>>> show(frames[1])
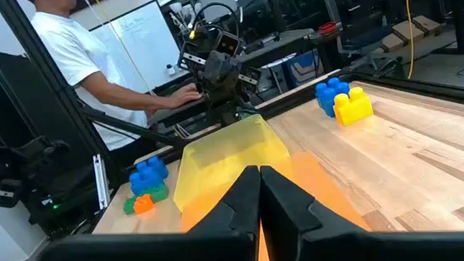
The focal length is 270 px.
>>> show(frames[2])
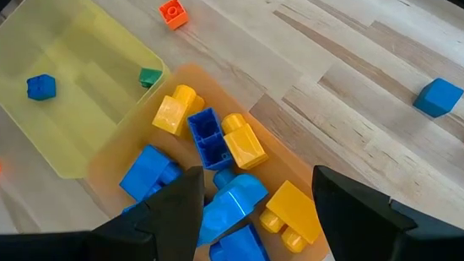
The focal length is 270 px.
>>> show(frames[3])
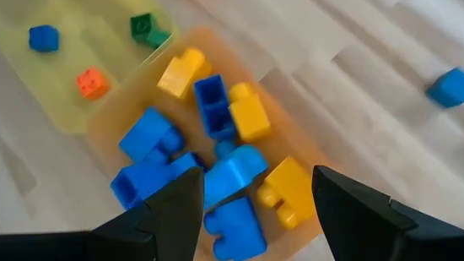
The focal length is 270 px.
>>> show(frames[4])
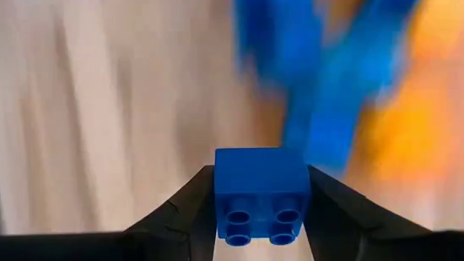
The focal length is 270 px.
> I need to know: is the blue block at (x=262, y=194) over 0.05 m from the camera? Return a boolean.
true
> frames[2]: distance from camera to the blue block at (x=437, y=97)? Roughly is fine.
0.3 m
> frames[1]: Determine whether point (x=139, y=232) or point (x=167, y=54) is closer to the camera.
point (x=139, y=232)
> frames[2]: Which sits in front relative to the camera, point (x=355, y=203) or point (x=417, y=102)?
point (x=355, y=203)
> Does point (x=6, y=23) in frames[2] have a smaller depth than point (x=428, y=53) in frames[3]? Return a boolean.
false
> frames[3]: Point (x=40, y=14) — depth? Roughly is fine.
0.4 m
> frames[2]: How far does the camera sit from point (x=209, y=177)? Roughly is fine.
0.4 m
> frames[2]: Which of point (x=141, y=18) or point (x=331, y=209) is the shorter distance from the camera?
point (x=331, y=209)
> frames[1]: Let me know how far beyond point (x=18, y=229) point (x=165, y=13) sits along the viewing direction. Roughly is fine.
0.6 m
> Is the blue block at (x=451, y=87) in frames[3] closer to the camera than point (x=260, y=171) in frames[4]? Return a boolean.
false
